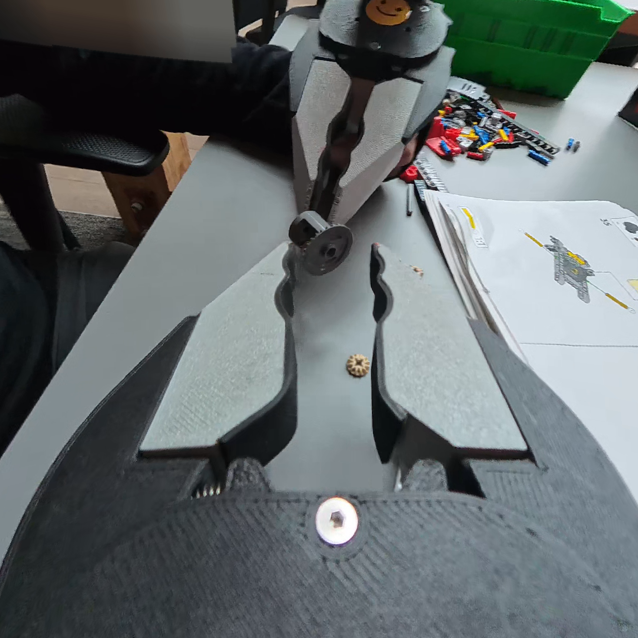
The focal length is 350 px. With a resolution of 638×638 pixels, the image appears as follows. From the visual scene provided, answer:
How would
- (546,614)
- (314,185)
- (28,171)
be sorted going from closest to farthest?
1. (546,614)
2. (314,185)
3. (28,171)

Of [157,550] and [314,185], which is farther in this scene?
[314,185]

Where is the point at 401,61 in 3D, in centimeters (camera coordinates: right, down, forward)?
(4.7, -14.7, 18.1)

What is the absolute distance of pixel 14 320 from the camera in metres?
0.26

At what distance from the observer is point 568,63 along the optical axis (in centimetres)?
40.0

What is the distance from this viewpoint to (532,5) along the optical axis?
358 millimetres

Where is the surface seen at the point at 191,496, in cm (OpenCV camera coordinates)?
(-2.0, 2.8, 6.1)

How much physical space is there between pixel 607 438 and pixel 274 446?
181mm

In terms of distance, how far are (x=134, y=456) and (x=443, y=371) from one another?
0.06 metres

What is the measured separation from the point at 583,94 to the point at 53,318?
2.334 feet

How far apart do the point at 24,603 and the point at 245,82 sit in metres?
0.33

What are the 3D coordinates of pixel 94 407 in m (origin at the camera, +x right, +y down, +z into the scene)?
(-0.106, 0.040, 0.177)

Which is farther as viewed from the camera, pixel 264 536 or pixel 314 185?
pixel 314 185

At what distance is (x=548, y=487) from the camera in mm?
60

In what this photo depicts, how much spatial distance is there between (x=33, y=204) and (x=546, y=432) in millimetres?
525

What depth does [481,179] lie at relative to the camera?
31.3cm

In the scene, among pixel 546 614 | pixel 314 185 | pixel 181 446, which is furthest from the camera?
pixel 314 185

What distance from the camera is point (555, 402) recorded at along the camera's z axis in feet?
0.24

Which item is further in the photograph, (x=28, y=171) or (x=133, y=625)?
(x=28, y=171)

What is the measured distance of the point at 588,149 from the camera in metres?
0.36

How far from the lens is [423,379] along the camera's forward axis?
78 millimetres

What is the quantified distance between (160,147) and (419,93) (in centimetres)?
26.5

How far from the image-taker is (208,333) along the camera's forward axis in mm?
91
